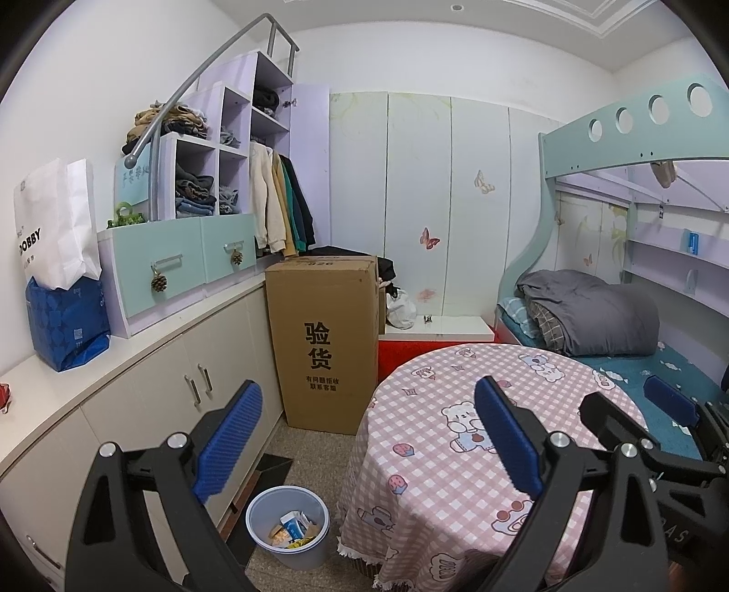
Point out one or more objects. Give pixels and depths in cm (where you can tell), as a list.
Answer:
- blue bag [69,324]
- bunk bed [624,149]
- tall cardboard box [324,355]: 117.2 cm
- pale blue bin [288,528]: 68.5 cm
- white paper bag [55,223]

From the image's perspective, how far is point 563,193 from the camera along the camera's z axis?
143.2cm

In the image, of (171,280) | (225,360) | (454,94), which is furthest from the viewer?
(454,94)

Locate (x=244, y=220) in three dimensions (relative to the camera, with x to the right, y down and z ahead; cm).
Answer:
(-51.5, -35.4, 106.5)

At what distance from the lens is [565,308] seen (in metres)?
1.123

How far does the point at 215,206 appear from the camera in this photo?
898mm

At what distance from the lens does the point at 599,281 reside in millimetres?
1371

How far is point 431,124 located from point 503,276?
1070mm

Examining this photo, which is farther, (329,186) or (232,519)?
(329,186)

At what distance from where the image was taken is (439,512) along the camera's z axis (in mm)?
255

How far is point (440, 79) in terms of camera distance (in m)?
1.332

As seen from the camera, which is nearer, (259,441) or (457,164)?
(259,441)

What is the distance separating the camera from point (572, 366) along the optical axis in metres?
0.537

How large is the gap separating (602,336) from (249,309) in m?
1.612

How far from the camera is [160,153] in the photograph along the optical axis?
23.88 inches

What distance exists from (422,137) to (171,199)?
4.672 feet

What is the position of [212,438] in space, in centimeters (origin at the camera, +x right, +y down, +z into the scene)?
(-5.0, 4.4, 7.4)

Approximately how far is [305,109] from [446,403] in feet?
5.746
